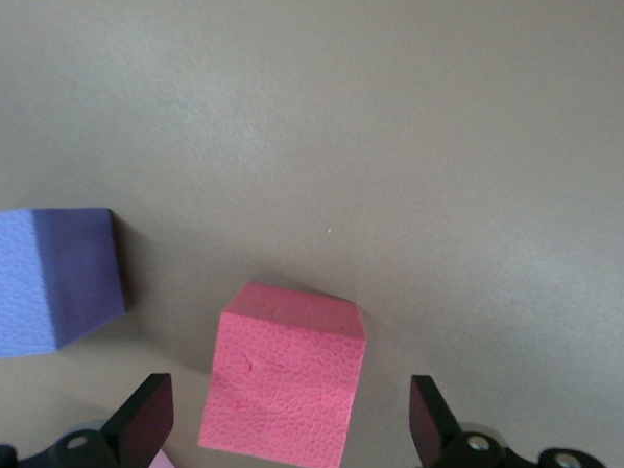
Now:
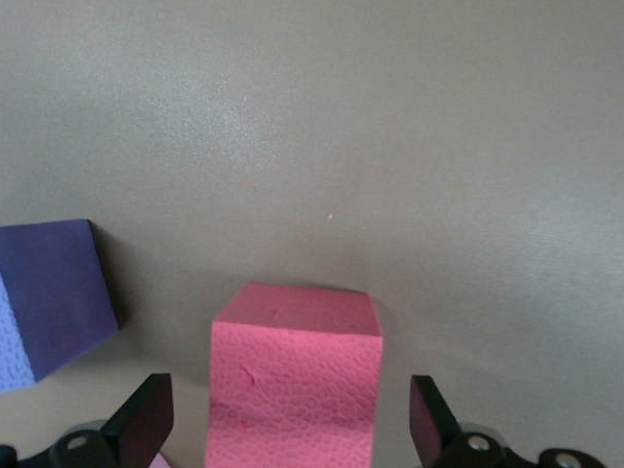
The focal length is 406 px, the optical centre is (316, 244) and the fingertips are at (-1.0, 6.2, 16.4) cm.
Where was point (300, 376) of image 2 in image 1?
[292, 366]
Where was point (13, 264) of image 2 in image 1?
[47, 244]
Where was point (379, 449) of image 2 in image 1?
[351, 438]
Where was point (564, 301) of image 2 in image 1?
[524, 327]
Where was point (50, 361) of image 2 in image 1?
[70, 332]
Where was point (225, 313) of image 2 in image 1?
[232, 306]
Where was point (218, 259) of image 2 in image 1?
[225, 257]
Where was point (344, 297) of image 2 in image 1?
[335, 303]
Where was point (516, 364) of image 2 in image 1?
[478, 378]
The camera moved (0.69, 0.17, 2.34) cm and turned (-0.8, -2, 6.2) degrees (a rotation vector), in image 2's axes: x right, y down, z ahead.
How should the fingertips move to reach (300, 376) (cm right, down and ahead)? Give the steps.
Match in image 1: (292, 366)
Lens distortion: small
With the camera's turn undone = (292, 366) rotated by (0.8, 2, -6.2) degrees = (319, 361)
Parallax in x = 319 - 300 = 19 px
Pixels from centre = 319 - 316 = 3 px
Depth = (focal length · move right - pixels from centre · move ahead) / parallax = (406 · 0.69 - 3 · 2.34) / 19 = (280.14 - 7.02) / 19 = 273.12 / 19 = 14.4 cm
Right of the camera = (x - centre x) · depth / focal length = (300 - 316) · 14.4 / 406 = -0.6 cm
Down from the camera = (y - centre y) · depth / focal length = (376 - 244) · 14.4 / 406 = 4.7 cm
Offset = (right, down, depth) - fingertips = (-0.6, 4.7, 14.4) - (-1.0, 6.2, 16.4) = (0.4, -1.5, -2.0) cm
Would the fingertips close on that exact spot? maybe
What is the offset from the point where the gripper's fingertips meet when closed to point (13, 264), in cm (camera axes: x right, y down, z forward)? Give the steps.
Match in image 1: (47, 244)
Lens distortion: small
With the camera's turn undone = (47, 244) rotated by (0.8, 2, -6.2) degrees = (68, 266)
Parallax in x = 68 - 13 = 55 px
Pixels from centre = 68 - 316 = -248 px
Depth = (focal length · move right - pixels from centre · move ahead) / parallax = (406 · 0.69 - (-248) · 2.34) / 55 = (280.14 - (-580.32)) / 55 = 860.46 / 55 = 15.6 cm
Right of the camera ≈ -11.8 cm
Down from the camera ≈ 0.8 cm
Offset = (right, down, depth) - fingertips = (-11.8, 0.8, 15.6) - (-1.0, 6.2, 16.4) = (-10.8, -5.4, -0.8) cm
Would the fingertips close on that exact spot? no
